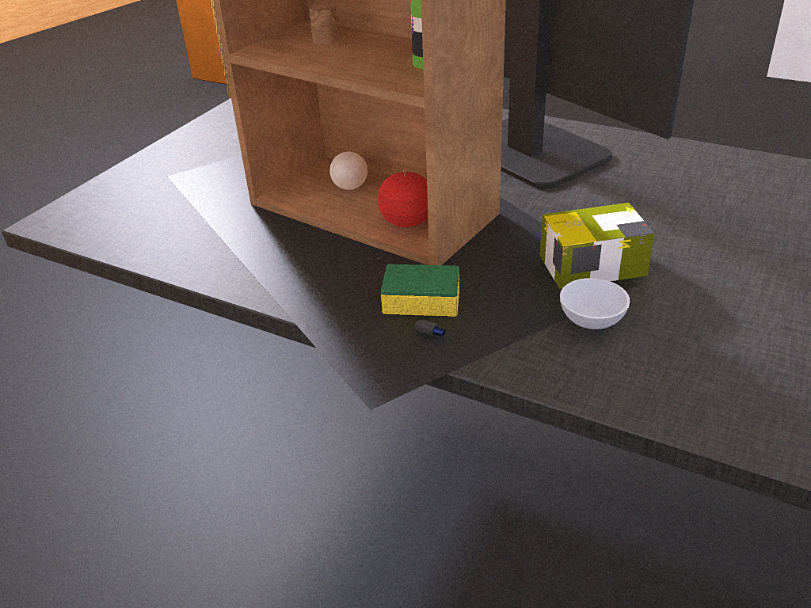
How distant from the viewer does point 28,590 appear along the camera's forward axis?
1408 millimetres

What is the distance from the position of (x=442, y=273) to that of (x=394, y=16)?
1.231 feet

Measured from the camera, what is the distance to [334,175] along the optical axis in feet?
3.876

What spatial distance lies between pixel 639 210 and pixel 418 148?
33.5 cm

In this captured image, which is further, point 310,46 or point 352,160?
point 352,160

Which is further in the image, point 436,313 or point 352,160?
point 352,160

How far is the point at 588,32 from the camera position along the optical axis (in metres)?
1.116

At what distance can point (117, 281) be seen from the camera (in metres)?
1.106

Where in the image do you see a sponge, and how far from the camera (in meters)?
(420,290), 0.951 meters

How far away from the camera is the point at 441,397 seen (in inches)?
69.19

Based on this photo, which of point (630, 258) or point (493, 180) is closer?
point (630, 258)

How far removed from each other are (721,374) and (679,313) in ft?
0.364

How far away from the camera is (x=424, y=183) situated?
42.62 inches

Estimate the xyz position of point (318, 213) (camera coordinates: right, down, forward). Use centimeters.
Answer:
(-12.6, -13.2, 115.8)

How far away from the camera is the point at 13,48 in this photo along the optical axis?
383.1 cm

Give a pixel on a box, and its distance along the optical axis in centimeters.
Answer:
(595, 244), 97.0 centimeters

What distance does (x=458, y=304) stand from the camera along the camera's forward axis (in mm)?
986

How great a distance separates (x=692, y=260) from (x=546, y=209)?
0.736ft

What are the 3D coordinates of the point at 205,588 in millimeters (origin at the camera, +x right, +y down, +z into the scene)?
(-351, 500, 1396)
